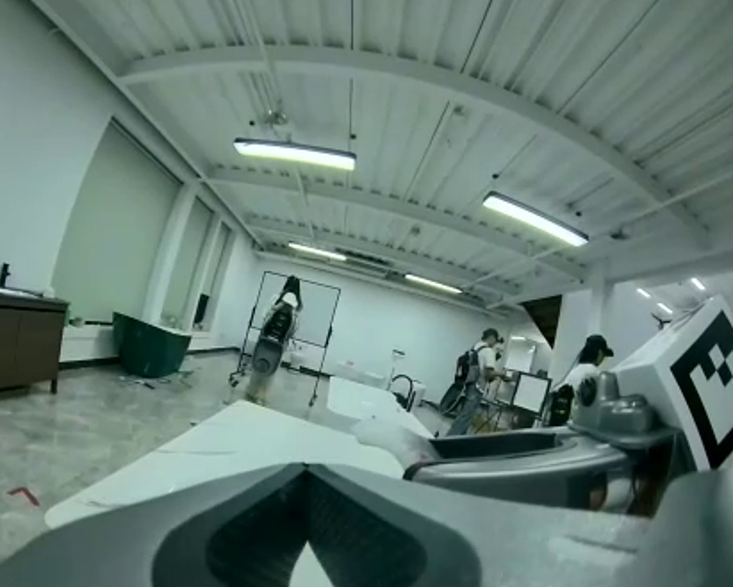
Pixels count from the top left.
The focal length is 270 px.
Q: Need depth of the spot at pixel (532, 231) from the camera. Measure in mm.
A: 3282 millimetres
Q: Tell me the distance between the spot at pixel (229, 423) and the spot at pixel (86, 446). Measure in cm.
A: 134.0 centimetres
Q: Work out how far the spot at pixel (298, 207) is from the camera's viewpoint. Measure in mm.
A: 4050 millimetres
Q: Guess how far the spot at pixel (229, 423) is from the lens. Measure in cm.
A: 58.3 centimetres
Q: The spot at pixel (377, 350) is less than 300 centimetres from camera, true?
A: no
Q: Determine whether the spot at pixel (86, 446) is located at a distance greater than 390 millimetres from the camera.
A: yes
